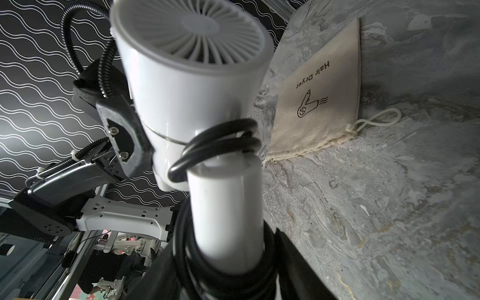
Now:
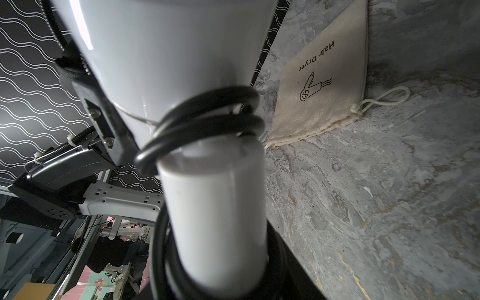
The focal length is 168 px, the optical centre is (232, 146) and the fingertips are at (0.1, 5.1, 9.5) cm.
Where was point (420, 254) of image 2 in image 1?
[416, 276]
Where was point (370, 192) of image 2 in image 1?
[366, 210]
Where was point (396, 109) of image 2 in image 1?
[388, 130]
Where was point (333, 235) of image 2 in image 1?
[331, 254]
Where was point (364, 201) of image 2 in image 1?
[361, 220]
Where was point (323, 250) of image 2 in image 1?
[321, 268]
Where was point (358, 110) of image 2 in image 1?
[352, 129]
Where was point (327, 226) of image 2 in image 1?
[325, 244]
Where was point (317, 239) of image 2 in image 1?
[315, 258]
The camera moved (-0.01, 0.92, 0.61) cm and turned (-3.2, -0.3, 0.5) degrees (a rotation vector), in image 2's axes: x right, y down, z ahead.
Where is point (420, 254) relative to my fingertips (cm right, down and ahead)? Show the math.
Same point in image 1: (416, 276)
Lens distortion: small
With the camera's turn undone = (416, 276) rotated by (3.2, 0.3, -0.5) degrees = (412, 261)
Parallax in x = 412 − 420 = -8 px, too small to triangulate
Estimated depth ≈ 15.1 cm
Right of the camera ≈ 16.9 cm
Down from the camera ≈ 9.1 cm
Offset = (right, down, depth) − fingertips = (16.9, 9.1, 15.1) − (0.1, 5.1, 9.5) = (16.8, 4.0, 5.6) cm
Is that point where the fingertips would close? no
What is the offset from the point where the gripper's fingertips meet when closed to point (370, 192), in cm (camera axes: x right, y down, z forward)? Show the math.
Same point in image 1: (366, 210)
Lens distortion: small
With the camera's turn undone = (366, 210) rotated by (3.2, 0.3, -0.5) degrees = (365, 199)
Parallax in y = 199 − 192 = 7 px, too small to triangulate
Estimated depth ≈ 20.0 cm
Right of the camera ≈ 16.5 cm
Down from the camera ≈ 5.0 cm
Offset = (right, down, depth) − fingertips = (16.5, 5.0, 20.0) − (0.1, 5.1, 9.5) = (16.4, -0.1, 10.5) cm
Is that point where the fingertips would close? no
